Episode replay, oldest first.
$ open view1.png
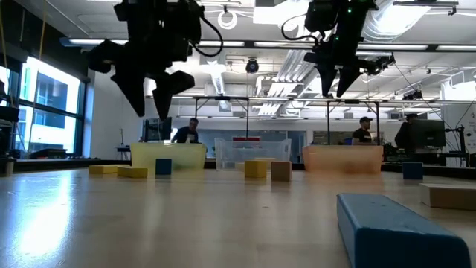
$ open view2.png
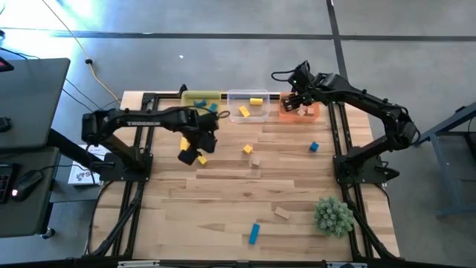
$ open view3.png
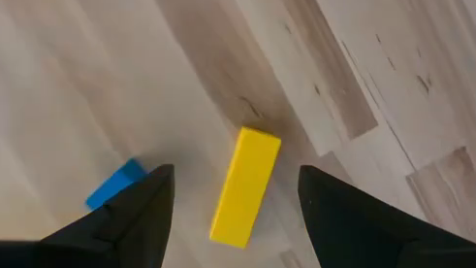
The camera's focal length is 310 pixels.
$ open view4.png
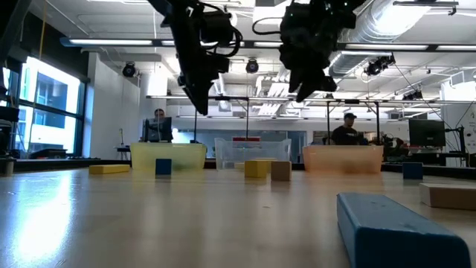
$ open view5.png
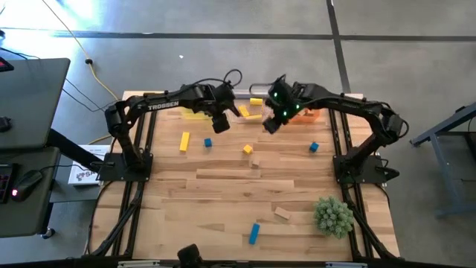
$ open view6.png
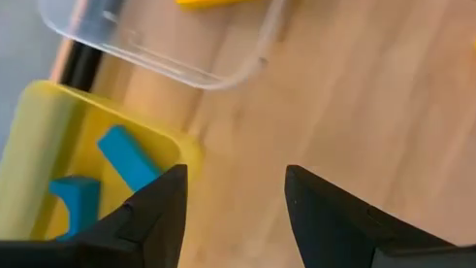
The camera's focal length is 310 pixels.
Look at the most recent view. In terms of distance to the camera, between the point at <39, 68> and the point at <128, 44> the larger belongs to the point at <39, 68>.
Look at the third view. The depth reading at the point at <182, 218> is 8.3 inches.
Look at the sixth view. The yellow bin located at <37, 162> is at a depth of 9.2 inches.
